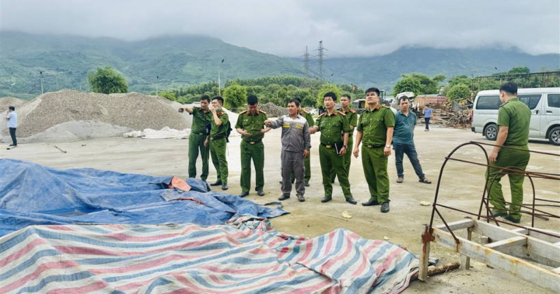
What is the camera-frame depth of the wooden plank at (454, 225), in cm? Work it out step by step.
Edge pixels: (438, 228), (474, 220)
Physical size across the view ≈ 32.5 cm
Size in the image = √((474 - 438)² + (228 - 220)²) = 37 px
Focal length ≈ 350 px
Depth = focal length × physical size / size in the image = 350 × 32.5 / 37 = 307.4 cm
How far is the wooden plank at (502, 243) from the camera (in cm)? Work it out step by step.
Edge pixels: (485, 246), (526, 239)
Physical size across the view ≈ 32.3 cm
Size in the image = √((526 - 485)² + (246 - 239)²) = 42 px
Depth = focal length × physical size / size in the image = 350 × 32.3 / 42 = 269.2 cm
